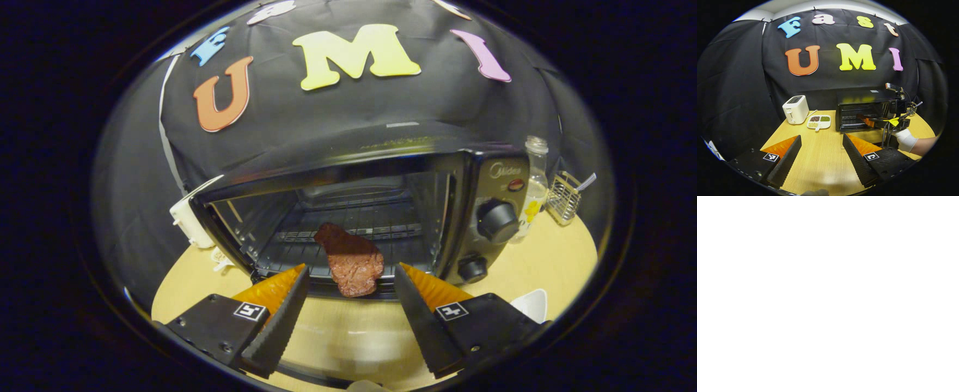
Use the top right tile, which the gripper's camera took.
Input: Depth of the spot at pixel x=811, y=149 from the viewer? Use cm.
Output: 33.7 centimeters, roughly.
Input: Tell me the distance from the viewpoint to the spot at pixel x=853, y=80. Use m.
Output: About 0.695 meters.
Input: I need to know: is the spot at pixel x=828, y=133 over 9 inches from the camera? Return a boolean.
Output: true
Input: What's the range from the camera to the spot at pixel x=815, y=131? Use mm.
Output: The depth is 465 millimeters.
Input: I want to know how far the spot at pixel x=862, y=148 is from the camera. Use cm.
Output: I'd say 9.0 centimeters.
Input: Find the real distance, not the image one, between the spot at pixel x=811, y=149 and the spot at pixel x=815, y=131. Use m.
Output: That's roughly 0.139 meters.
